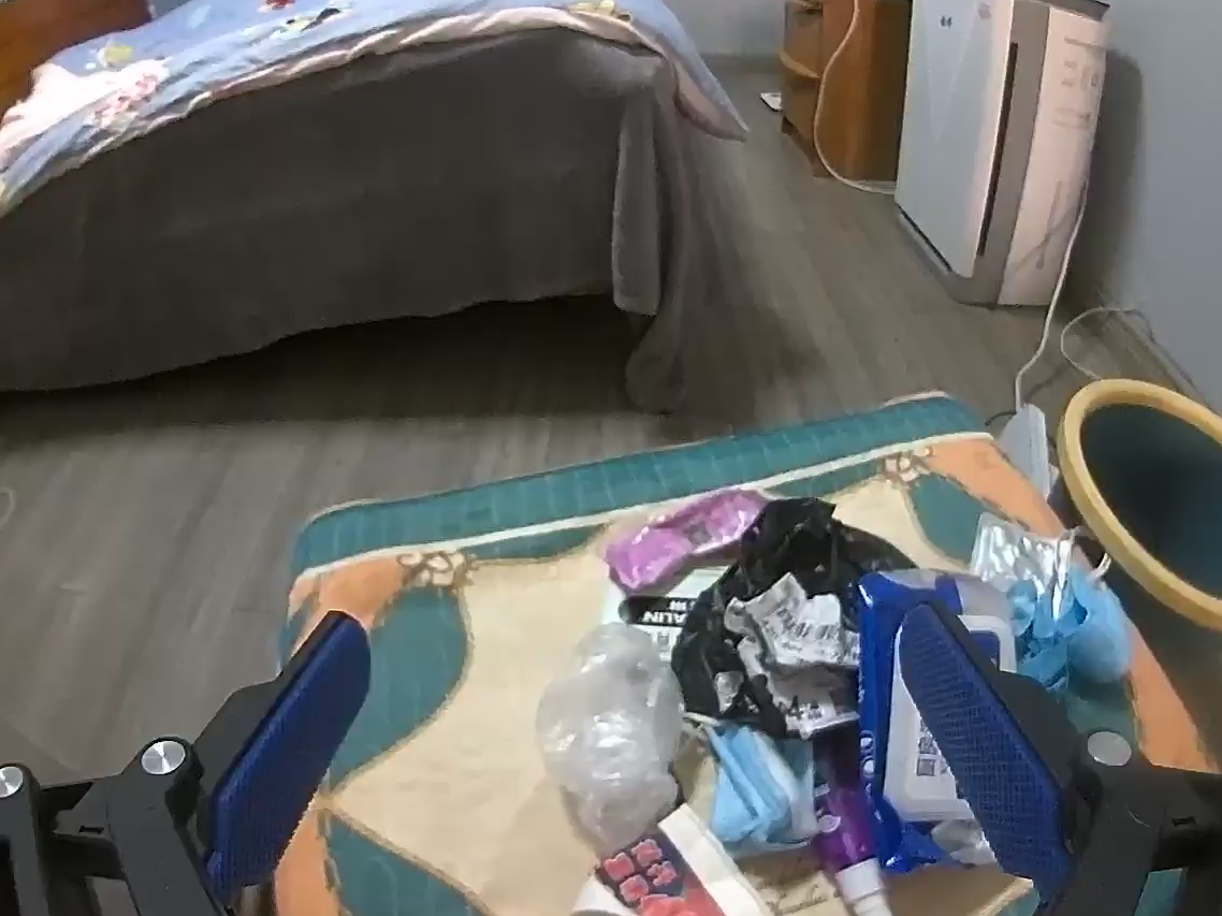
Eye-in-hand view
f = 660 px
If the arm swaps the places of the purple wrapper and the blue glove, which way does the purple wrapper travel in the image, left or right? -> right
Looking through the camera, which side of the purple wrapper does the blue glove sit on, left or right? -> right
